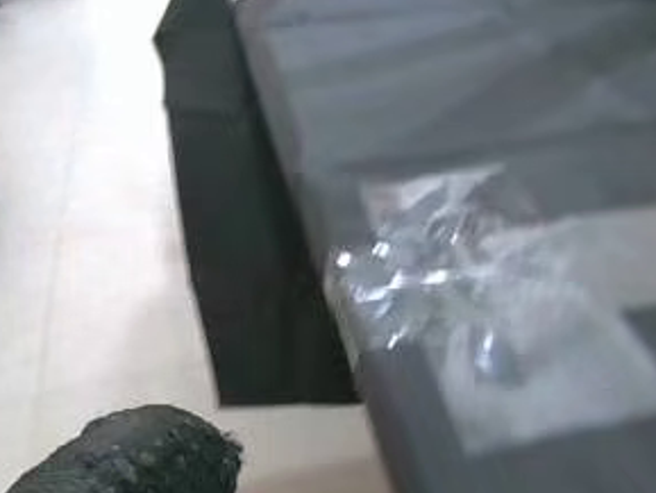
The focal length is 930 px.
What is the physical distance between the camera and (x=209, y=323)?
1.07 metres

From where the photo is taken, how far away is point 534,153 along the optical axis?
1.146 ft

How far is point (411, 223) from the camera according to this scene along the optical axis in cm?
30.8

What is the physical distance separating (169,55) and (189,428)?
83.0 centimetres

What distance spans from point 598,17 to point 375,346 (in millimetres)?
318

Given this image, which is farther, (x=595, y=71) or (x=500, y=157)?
(x=595, y=71)

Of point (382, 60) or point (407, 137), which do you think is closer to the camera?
point (407, 137)

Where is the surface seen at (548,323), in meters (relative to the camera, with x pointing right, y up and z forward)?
(0.060, -0.021, 0.247)

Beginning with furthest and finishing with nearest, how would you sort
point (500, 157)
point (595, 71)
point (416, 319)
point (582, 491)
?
point (595, 71) > point (500, 157) > point (416, 319) > point (582, 491)

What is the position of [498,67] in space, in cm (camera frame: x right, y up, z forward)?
(8.1, 8.3, 44.2)

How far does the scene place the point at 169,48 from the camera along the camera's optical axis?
0.89m

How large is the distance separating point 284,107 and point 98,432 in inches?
13.56

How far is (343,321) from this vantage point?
0.879 feet

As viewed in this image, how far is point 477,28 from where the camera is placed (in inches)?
19.61

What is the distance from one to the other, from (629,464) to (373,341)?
0.08 meters

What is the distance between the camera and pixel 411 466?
20.6 cm

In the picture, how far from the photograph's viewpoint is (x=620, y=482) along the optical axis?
0.19 m

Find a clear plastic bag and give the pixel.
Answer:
[493,301]
